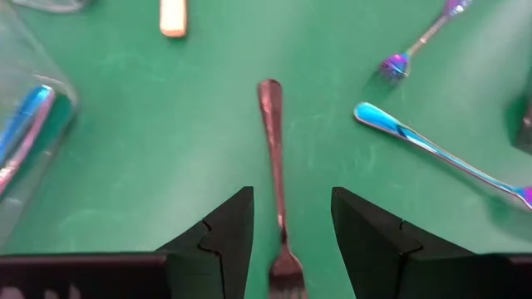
<question>how much further forward from the jaw tips to the dark fork at [273, 158]
Measure in m. No need to be exact. Number only.</question>
<answer>0.09</answer>
<question>Is the pointing axis of your fingers within 0.03 metres of the dark fork at [273, 158]?</question>
<answer>Yes.</answer>
